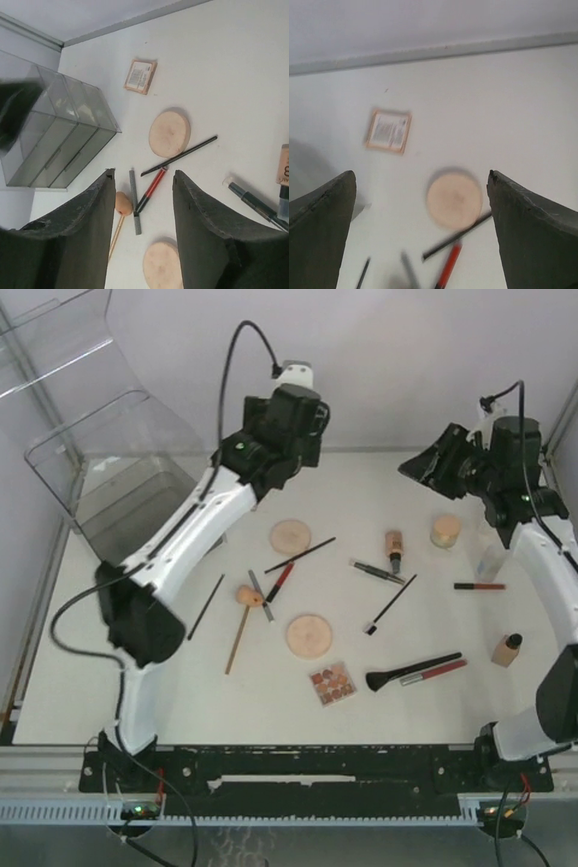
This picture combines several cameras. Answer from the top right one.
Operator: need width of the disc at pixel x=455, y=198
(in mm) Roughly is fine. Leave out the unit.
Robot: 88
